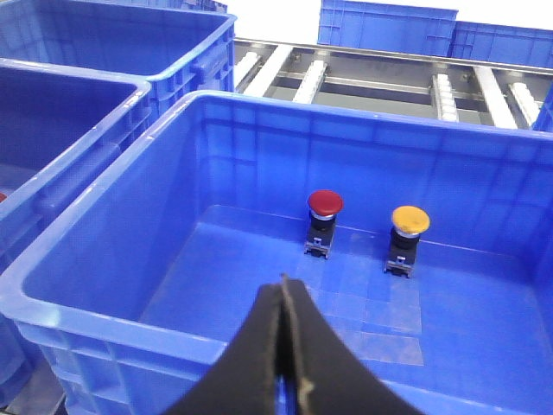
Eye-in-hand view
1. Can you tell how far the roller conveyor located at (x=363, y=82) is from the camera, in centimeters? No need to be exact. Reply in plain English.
The depth of the roller conveyor located at (x=363, y=82) is 98 cm.
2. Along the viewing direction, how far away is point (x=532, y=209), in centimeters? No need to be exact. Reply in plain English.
Relative to the camera, point (x=532, y=209) sits at a depth of 44 cm.
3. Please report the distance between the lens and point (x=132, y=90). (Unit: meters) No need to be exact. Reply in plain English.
Looking through the camera, point (x=132, y=90) is about 0.47 m away.
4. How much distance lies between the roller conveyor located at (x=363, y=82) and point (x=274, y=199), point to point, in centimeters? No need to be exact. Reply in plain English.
A string stretched from the roller conveyor located at (x=363, y=82) to point (x=274, y=199) would measure 57 cm.
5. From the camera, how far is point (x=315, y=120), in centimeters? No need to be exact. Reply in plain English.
Measured from the camera, point (x=315, y=120) is 44 cm away.
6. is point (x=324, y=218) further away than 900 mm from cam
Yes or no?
No
